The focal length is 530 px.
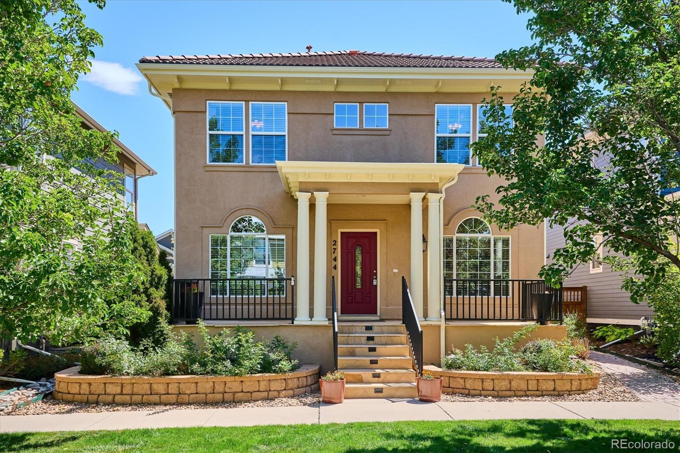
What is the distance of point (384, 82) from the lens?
40.8 feet

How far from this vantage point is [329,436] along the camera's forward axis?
6672mm

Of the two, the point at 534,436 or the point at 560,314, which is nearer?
the point at 534,436

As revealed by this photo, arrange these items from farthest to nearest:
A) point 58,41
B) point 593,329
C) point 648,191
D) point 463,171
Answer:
point 593,329 > point 463,171 > point 58,41 > point 648,191

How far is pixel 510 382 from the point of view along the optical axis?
9.10 meters

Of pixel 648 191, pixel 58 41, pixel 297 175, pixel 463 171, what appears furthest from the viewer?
pixel 463 171

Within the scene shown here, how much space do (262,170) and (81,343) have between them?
532 cm

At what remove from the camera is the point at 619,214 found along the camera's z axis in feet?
19.4

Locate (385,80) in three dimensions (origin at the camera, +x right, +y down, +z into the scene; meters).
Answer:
(1.06, -3.40, 12.35)

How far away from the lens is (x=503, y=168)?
23.0ft

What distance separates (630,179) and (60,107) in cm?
713

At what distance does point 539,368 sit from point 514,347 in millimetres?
1239

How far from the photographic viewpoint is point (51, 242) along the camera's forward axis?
635 centimetres

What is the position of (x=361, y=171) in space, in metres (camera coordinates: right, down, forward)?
(0.44, -1.09, 10.64)

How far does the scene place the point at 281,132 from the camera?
12.6m

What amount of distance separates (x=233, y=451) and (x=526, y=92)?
5.86 m

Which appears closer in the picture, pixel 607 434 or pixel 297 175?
pixel 607 434

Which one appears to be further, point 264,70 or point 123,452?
point 264,70

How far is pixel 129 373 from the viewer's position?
895cm

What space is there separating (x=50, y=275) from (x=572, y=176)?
5736mm

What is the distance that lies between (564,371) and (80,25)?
9.38 meters

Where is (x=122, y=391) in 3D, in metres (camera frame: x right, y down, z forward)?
(-3.59, 2.73, 8.77)

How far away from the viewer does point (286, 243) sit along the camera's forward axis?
12.5 m
